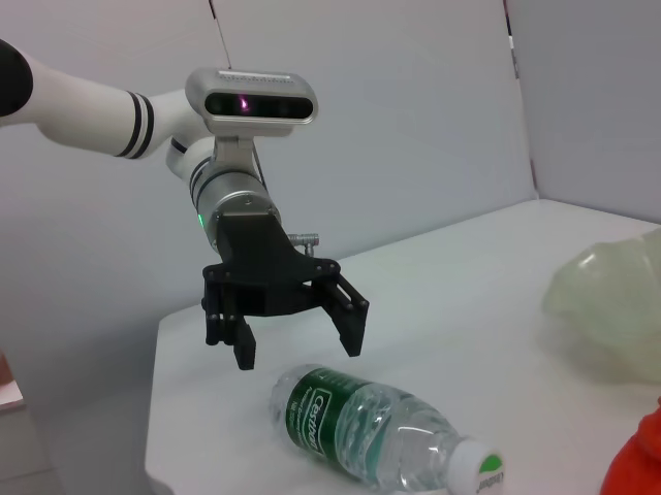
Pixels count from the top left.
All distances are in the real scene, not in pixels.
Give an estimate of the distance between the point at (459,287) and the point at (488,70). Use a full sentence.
distance from the point at (459,287) to the point at (488,70) is roughly 15.0 inches
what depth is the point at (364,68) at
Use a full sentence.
From the lens, the point at (364,68) is about 34.7 inches away.
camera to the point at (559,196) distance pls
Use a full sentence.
Measured from the camera, the point at (559,196) is 37.0 inches away.
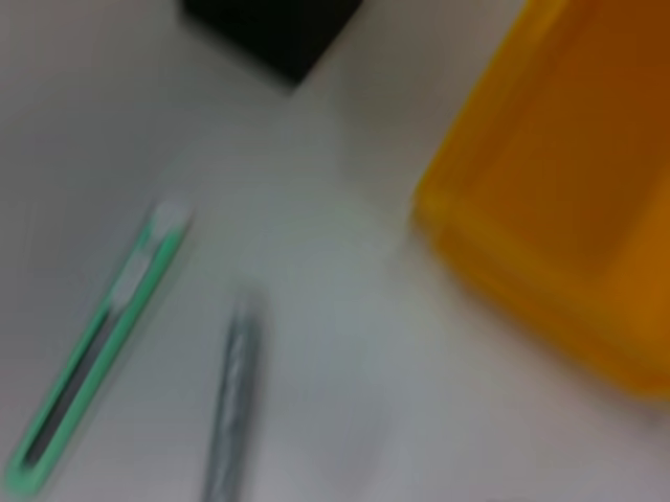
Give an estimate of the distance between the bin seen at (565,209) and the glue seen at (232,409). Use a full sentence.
distance from the bin seen at (565,209) to the glue seen at (232,409) is roughly 6.7 inches
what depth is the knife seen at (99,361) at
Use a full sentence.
From the lens, the knife seen at (99,361) is about 10.4 inches away.
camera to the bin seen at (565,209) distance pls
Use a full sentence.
Measured from the camera, the bin seen at (565,209) is 11.4 inches away.
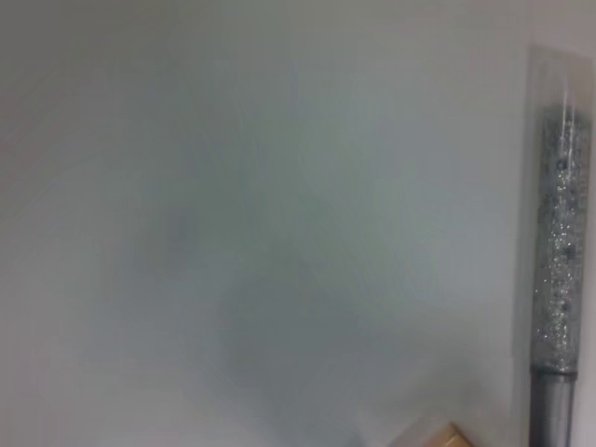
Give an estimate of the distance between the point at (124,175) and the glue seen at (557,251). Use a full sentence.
distance from the point at (124,175) to the glue seen at (557,251) is roughly 5.7 inches
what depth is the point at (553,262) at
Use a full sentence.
From the lens, the point at (553,262) is about 7.1 inches away.
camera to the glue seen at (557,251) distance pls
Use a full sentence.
Measured from the camera, the glue seen at (557,251) is 7.1 inches away.
